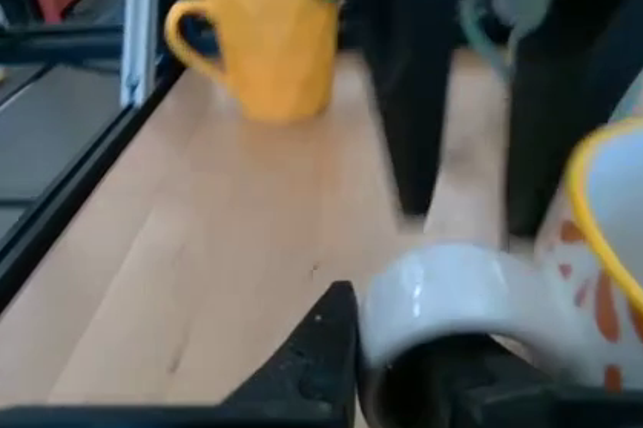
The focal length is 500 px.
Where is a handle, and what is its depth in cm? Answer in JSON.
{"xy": [192, 5], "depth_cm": 32.5}
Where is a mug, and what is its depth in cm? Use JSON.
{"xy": [270, 13], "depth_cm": 30.8}
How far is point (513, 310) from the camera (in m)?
0.08
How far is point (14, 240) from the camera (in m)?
0.27
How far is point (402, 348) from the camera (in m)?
0.08
